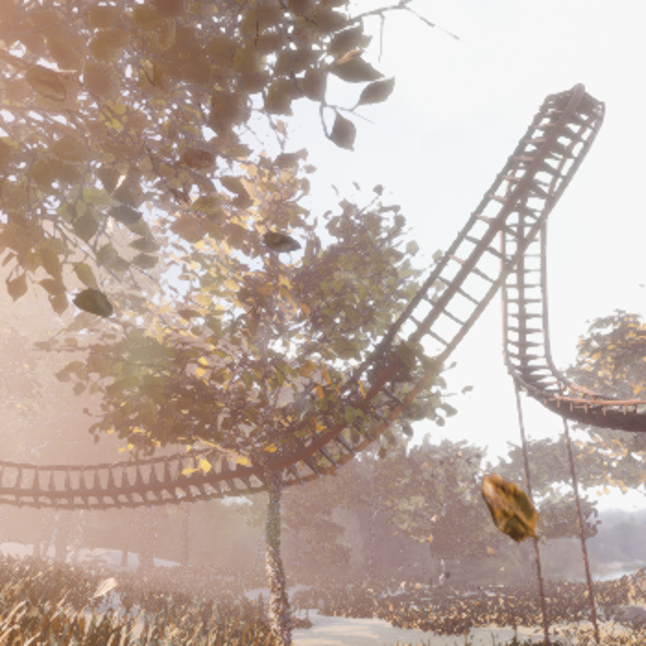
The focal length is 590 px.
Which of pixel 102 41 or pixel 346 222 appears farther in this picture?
pixel 346 222

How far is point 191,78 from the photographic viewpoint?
19.9 ft

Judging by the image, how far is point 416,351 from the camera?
19996mm

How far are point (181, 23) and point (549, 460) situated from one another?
265ft

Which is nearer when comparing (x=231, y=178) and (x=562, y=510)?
(x=231, y=178)

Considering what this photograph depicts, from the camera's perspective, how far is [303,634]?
3162 centimetres

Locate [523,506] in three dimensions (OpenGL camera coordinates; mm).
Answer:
(1036, -950, -3026)

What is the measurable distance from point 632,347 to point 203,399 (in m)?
43.1

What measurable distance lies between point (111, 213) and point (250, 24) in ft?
9.17

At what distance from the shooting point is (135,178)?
7013 mm

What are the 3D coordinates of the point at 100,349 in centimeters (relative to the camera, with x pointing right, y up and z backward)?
(-723, -88, -1930)

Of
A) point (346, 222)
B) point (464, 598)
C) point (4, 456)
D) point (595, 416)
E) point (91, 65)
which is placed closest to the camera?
point (91, 65)

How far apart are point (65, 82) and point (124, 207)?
158cm

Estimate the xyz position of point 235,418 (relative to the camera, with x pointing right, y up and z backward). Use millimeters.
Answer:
(-2970, -3238, -20078)

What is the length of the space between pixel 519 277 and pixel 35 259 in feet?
92.4

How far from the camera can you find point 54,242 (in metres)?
9.39

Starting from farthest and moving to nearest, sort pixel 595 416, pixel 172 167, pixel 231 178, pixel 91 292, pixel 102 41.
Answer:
pixel 595 416 > pixel 231 178 > pixel 172 167 > pixel 102 41 > pixel 91 292

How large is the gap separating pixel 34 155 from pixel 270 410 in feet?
64.3

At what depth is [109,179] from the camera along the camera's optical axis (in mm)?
7154

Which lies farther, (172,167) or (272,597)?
(272,597)

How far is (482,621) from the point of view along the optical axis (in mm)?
35429

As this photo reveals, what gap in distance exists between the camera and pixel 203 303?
78.9 feet

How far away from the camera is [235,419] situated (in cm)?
2019
